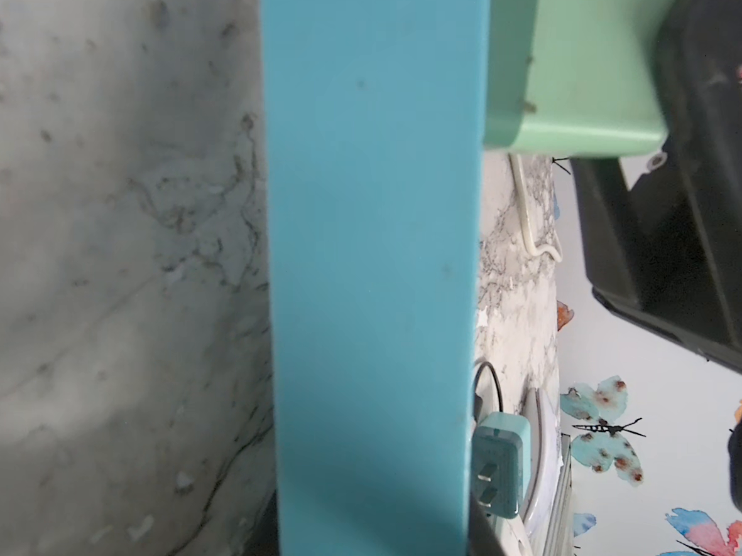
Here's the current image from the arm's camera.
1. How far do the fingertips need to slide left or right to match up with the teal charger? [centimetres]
right by 8.3
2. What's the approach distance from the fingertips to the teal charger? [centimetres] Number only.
11.7
